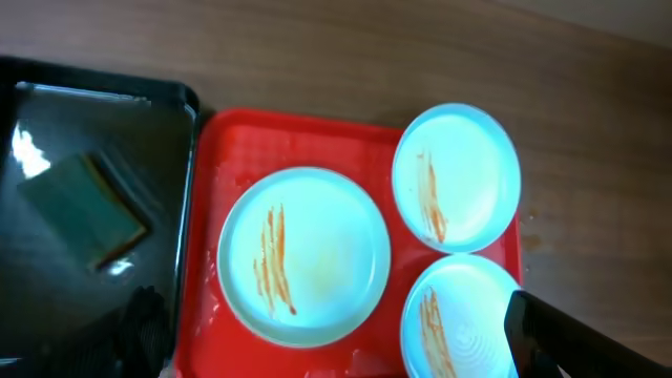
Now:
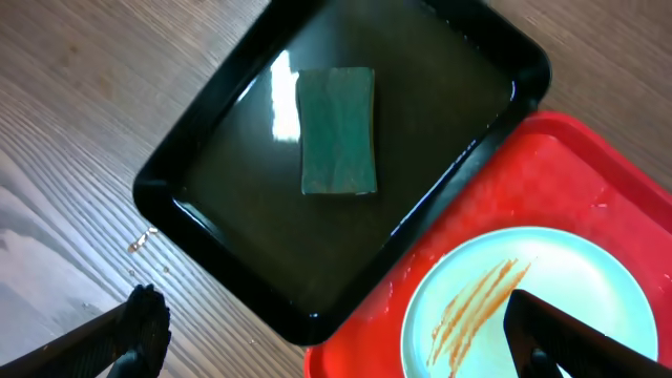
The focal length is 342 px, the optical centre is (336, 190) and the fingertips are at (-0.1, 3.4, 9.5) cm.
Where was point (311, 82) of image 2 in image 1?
[34, 186]
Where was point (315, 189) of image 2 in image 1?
[89, 257]
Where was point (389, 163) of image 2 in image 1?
[141, 203]
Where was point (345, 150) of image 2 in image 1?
[95, 215]
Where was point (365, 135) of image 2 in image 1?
[101, 197]
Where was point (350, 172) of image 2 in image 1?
[109, 227]
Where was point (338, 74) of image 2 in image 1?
[52, 168]
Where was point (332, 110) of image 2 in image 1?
[64, 195]
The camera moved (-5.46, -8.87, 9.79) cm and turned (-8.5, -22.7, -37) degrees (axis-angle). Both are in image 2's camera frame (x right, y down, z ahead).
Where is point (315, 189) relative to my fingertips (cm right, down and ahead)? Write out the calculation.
Same point in image 1: (89, 257)
Lens distortion: small
With the camera's turn undone = (89, 257) rotated by (8.5, 22.7, 37) degrees = (270, 104)
Shift in y = 104 - 189 = -85 px
Pixels from centre = 104 - 190 = -86 px
Depth = (focal length * move down - pixels from centre * move ahead) / shift = (342 * (-8.87) - (-86) * 9.79) / (-85) = (-3033.54 - (-841.94)) / (-85) = -2191.6 / (-85) = 25.8 cm
Right of the camera = (x - centre x) * depth / focal length = (315 - 336) * 25.8 / 342 = -1.6 cm
Down from the camera = (y - centre y) * depth / focal length = (189 - 190) * 25.8 / 342 = -0.1 cm
From the fingertips = (right, down, depth) - fingertips = (-1.6, -0.1, 25.8) - (-0.1, 3.4, 9.5) = (-1.5, -3.5, 16.3) cm
Between the fingers? no
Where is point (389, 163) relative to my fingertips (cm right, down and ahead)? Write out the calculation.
Same point in image 1: (141, 203)
Lens distortion: small
With the camera's turn undone = (141, 203) rotated by (8.5, 22.7, 37) degrees = (326, 87)
Shift in y = 87 - 163 = -76 px
Pixels from centre = 87 - 190 = -103 px
Depth = (focal length * move down - pixels from centre * move ahead) / shift = (342 * (-8.87) - (-103) * 9.79) / (-76) = (-3033.54 - (-1008.37)) / (-76) = -2025.17 / (-76) = 26.6 cm
Right of the camera = (x - centre x) * depth / focal length = (389 - 336) * 26.6 / 342 = 4.1 cm
Down from the camera = (y - centre y) * depth / focal length = (163 - 190) * 26.6 / 342 = -2.1 cm
From the fingertips = (right, down, depth) - fingertips = (4.1, -2.1, 26.6) - (-0.1, 3.4, 9.5) = (4.2, -5.5, 17.1) cm
Between the fingers? no
